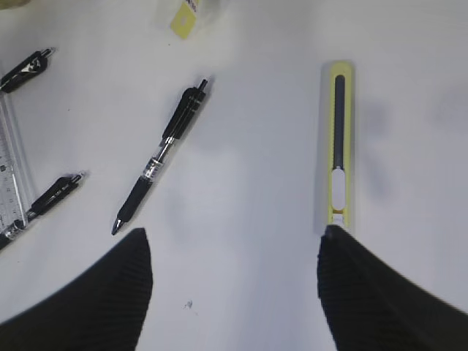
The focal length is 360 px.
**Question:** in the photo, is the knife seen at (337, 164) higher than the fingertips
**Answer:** Yes.

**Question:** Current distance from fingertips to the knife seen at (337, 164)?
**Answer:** Close to 14.7 cm.

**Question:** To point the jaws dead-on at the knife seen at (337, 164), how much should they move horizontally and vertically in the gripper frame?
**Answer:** Go 7.5 cm to the right and 3.1 cm down.

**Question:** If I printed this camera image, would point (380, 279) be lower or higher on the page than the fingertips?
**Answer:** In the camera image, point (380, 279) appears lower than the fingertips.

